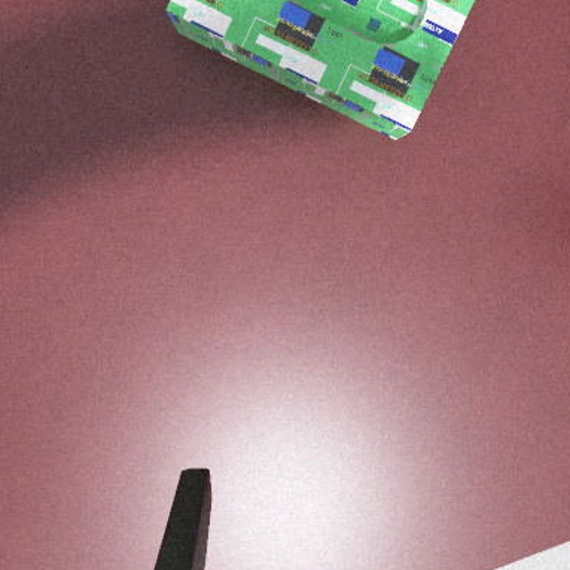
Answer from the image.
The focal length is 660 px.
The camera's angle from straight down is 7 degrees.
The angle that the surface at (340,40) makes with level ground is 0 degrees.
